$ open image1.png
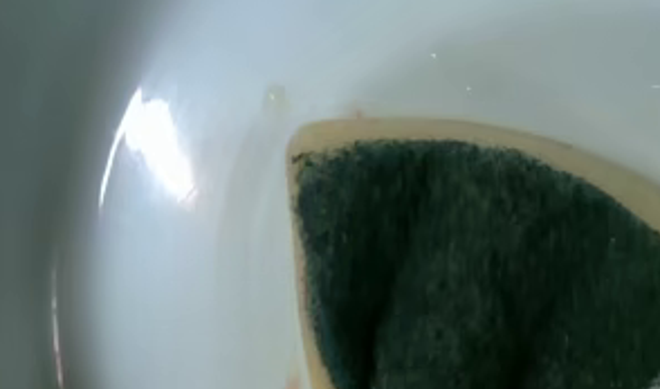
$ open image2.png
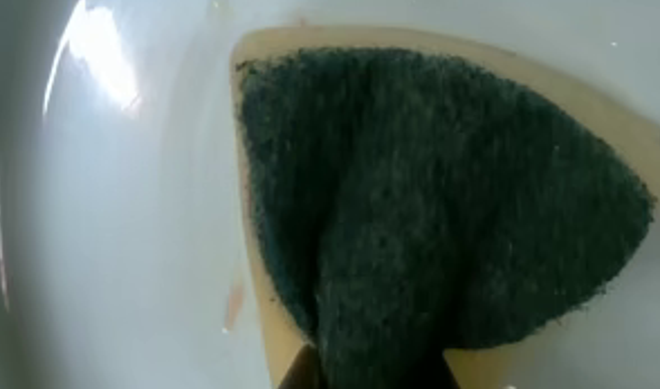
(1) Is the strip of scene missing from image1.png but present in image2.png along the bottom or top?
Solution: bottom
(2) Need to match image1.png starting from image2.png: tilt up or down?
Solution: up
